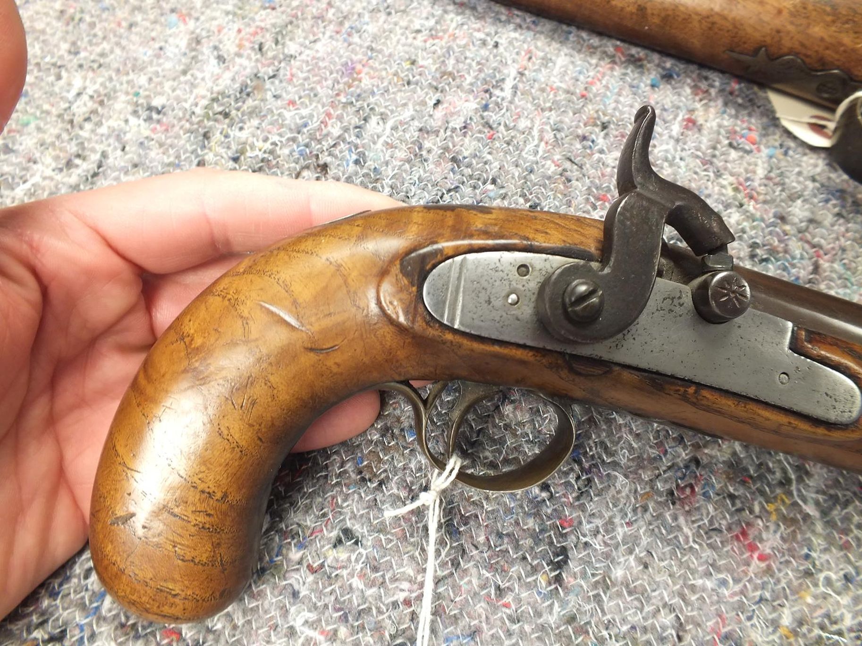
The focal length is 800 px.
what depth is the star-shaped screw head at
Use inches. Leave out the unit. 6.3
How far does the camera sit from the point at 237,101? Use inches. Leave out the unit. 10.3
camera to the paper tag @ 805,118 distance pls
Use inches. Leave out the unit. 10.3
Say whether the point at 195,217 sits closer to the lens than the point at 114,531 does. No.
